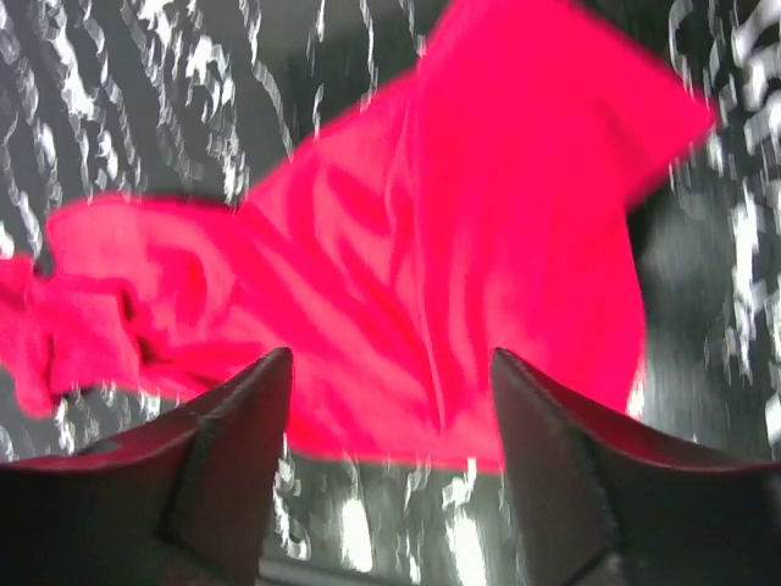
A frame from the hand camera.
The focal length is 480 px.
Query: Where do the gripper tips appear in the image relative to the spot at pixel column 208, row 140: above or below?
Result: The gripper tips appear below the spot at pixel column 208, row 140 in the image.
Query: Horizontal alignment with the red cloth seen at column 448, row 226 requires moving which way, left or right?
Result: The red cloth? right.
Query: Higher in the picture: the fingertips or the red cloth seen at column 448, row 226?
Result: The red cloth seen at column 448, row 226 is higher in the picture.
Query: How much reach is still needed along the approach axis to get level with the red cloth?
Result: 116 mm from the fingertips.
